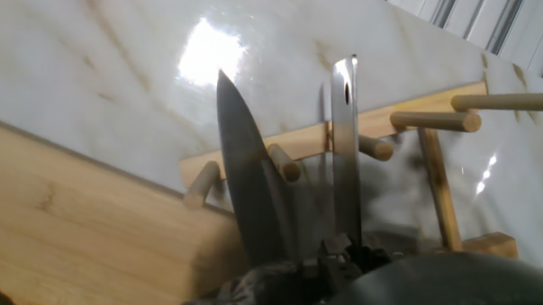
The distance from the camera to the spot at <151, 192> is 0.26 metres.
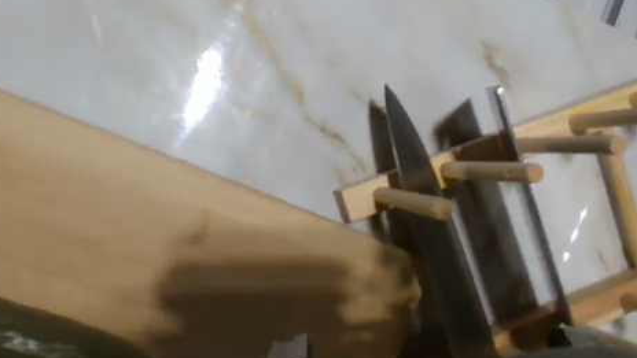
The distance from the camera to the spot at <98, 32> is 0.34 metres.
